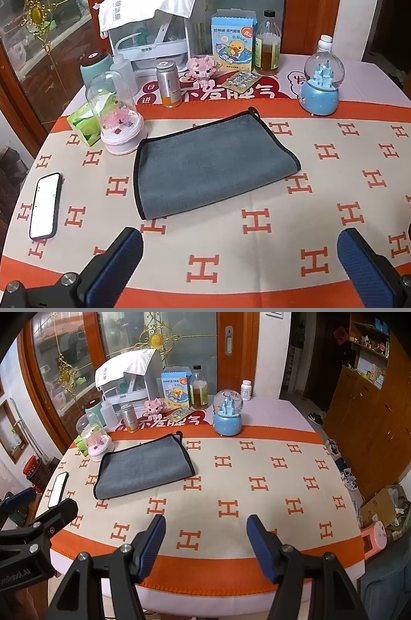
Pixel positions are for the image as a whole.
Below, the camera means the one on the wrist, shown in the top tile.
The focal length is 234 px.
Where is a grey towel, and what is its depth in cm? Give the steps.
Position in the image: (211, 163)
Edges: (134, 185), (279, 142)
Size in the image = √((279 - 134)² + (185 - 142)²) = 151 px
True size ≈ 29.8 cm
Depth = focal length × true size / size in the image = 234 × 29.8 / 151 = 46.2 cm
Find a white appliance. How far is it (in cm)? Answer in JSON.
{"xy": [152, 21], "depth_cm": 55.2}
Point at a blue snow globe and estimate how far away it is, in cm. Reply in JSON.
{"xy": [320, 85], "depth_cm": 50.6}
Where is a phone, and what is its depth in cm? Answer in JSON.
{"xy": [46, 205], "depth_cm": 36.8}
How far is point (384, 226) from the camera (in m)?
0.363
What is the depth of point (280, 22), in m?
0.731
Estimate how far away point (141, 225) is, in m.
0.368
